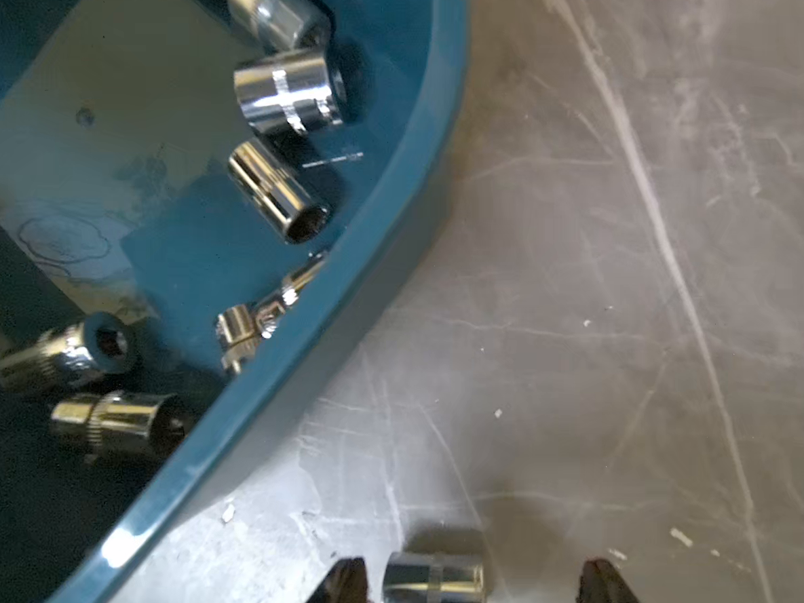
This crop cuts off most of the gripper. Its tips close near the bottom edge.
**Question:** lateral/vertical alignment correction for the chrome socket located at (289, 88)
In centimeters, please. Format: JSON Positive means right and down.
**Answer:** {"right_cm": -4.7, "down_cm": -8.6}

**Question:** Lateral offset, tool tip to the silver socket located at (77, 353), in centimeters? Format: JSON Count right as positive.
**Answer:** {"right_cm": -10.4}

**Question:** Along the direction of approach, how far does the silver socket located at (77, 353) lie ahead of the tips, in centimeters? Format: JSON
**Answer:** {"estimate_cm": 4.4}

